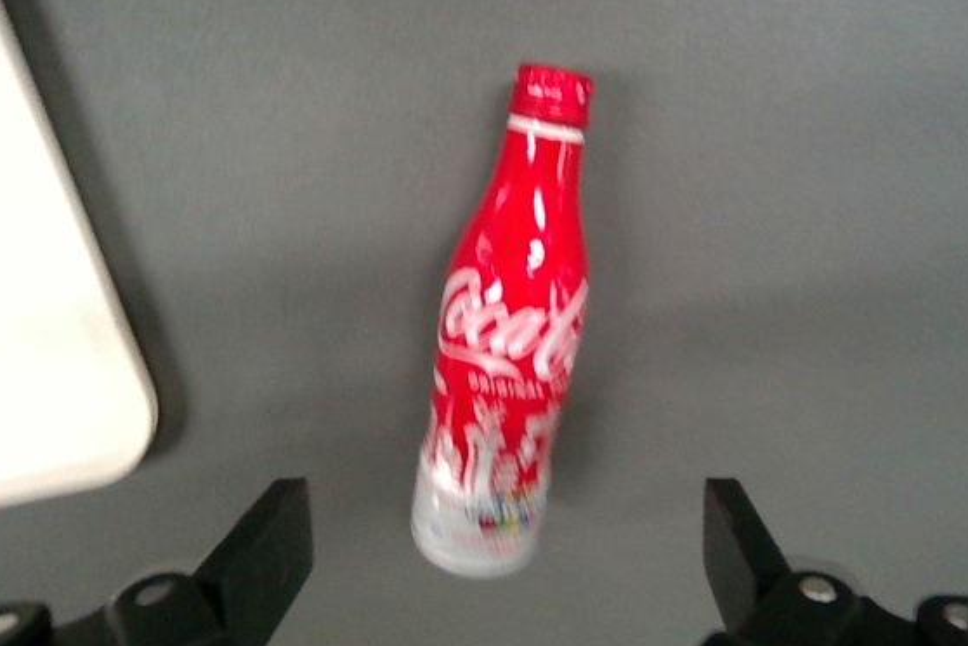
Relative to the gripper's fingertips, the bottle is positioned 0.2 centimeters right, 3.8 centimeters up and 6.4 centimeters forward.
